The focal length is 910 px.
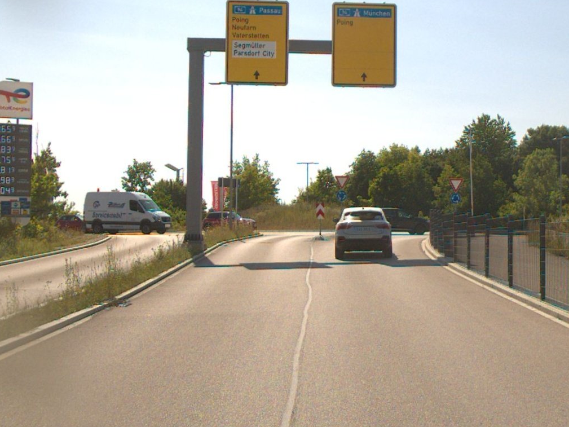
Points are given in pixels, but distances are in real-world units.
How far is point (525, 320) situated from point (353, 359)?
4.12 m

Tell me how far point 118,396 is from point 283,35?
2707 centimetres

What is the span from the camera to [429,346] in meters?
10.4

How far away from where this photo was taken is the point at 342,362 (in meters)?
9.36

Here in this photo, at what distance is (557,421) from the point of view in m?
6.60

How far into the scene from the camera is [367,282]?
19.6 metres

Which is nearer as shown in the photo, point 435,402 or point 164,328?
point 435,402

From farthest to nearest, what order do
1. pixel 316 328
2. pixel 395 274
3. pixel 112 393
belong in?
pixel 395 274 > pixel 316 328 > pixel 112 393

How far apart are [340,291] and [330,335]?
6204mm

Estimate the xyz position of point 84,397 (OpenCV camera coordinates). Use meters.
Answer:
(-1.71, 1.50, 7.98)

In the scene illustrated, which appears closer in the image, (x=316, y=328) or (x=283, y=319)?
(x=316, y=328)

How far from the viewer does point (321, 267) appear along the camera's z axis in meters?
24.7

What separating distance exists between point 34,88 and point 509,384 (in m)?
31.2

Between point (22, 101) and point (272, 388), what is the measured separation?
3023 cm

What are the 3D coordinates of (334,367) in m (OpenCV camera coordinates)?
(0.50, 1.47, 9.13)

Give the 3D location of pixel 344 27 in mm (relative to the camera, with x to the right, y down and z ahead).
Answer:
(2221, -6574, 33753)

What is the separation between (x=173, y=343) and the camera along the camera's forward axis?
11100 mm

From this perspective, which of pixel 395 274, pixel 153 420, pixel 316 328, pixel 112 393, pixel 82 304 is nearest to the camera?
pixel 153 420

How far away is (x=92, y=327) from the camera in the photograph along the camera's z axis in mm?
13029

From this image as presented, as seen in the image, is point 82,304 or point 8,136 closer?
point 82,304

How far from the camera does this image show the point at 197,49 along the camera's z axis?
112 feet

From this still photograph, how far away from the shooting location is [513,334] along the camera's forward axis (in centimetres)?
1124

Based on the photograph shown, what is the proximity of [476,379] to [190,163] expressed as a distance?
2630 centimetres
